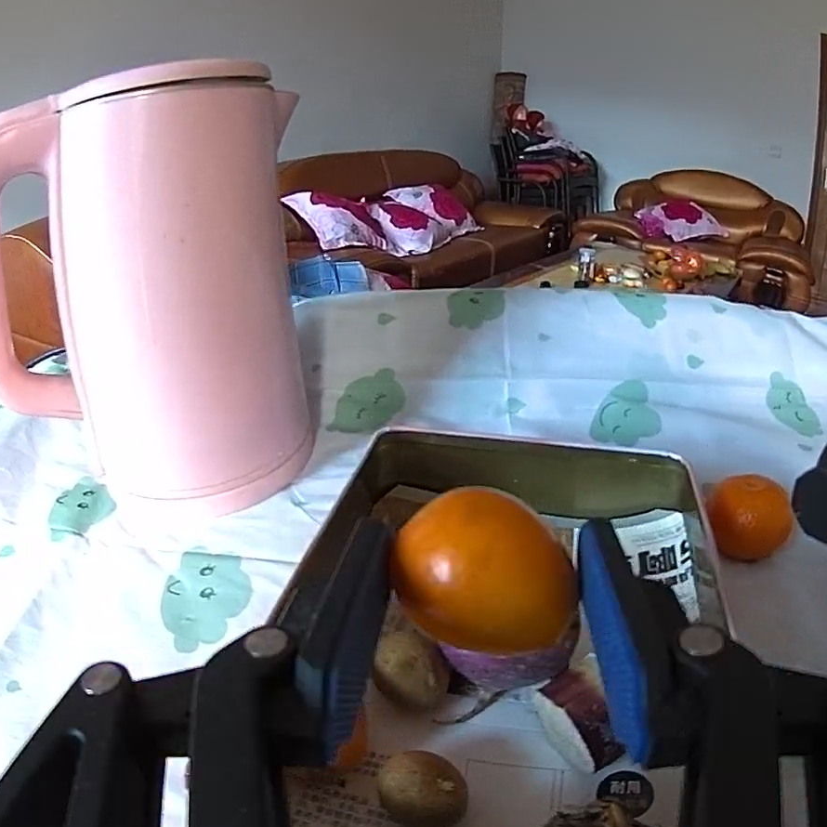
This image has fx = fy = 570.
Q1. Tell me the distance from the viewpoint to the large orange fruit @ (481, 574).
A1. Looks like 10.2 centimeters.

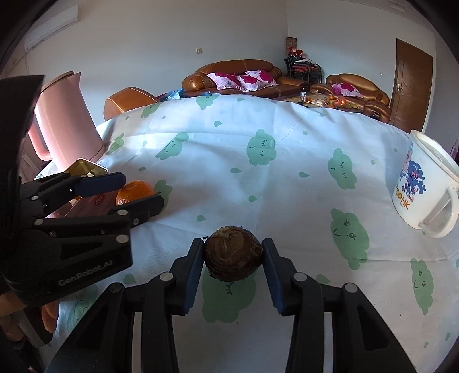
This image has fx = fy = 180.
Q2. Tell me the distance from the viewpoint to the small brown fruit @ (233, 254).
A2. Looks like 10.3 centimeters.

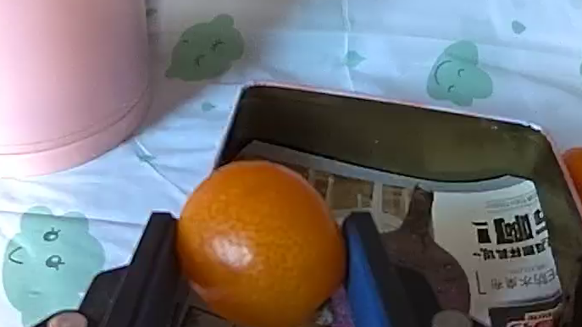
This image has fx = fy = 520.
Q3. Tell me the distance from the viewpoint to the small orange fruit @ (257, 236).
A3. Looks like 10.2 centimeters.

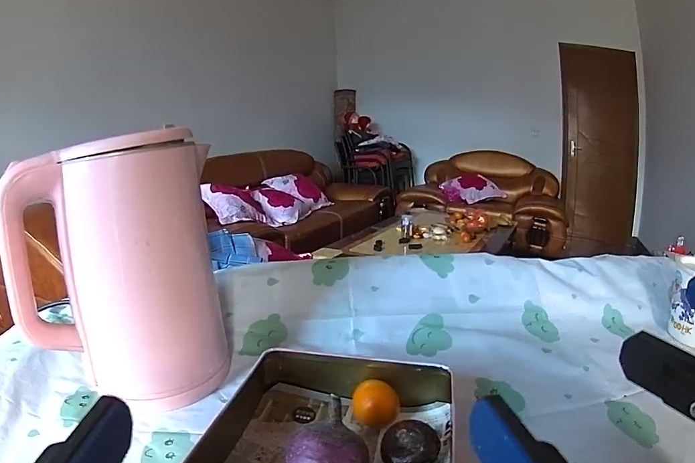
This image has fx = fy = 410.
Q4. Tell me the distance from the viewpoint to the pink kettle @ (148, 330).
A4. Looks like 31.1 centimeters.

